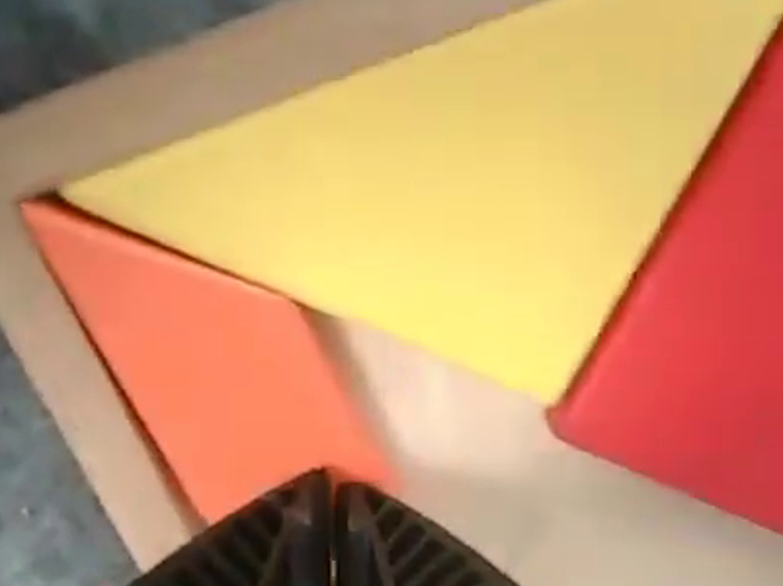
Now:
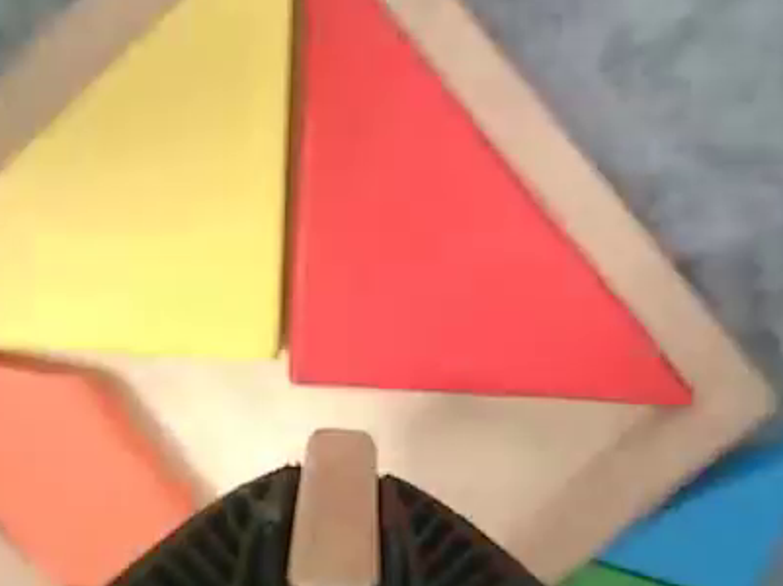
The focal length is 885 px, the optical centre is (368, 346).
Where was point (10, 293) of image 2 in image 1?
[291, 225]
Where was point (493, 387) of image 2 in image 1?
[764, 517]
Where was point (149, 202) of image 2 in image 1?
[501, 181]
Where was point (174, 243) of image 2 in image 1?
[507, 239]
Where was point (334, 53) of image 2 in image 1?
out of view
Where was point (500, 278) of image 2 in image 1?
out of view
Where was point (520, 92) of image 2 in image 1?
out of view
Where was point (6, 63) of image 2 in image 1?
out of view
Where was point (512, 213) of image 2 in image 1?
out of view
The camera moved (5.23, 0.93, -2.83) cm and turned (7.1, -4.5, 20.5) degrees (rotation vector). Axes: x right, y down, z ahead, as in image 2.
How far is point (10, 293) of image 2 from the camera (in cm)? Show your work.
Same point in image 1: (291, 225)
Lens distortion: small
Corrected for the turn = (291, 225) rotated by (-7.1, 4.5, -20.5) degrees = (342, 355)
Disparity in x = 342 − 10 = 332 px
Pixels from centre = 342 − 368 = -26 px
Depth = (focal length × move right − pixels from centre × move ahead) / disparity = (885 × 5.23 − (-26) × (-2.83)) / 332 = (4628.55 − 73.58) / 332 = 4554.97 / 332 = 13.7 cm
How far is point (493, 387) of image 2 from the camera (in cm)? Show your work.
Same point in image 1: (764, 517)
Lens distortion: small
Corrected for the turn = (764, 517) rotated by (-7.1, 4.5, -20.5) degrees = (917, 467)
Disparity in x = 917 − 493 = 424 px
Pixels from centre = 917 − 368 = 549 px
Depth = (focal length × move right − pixels from centre × move ahead) / disparity = (885 × 5.23 − 549 × (-2.83)) / 424 = (4628.55 − (-1553.67)) / 424 = 6182.22 / 424 = 14.6 cm
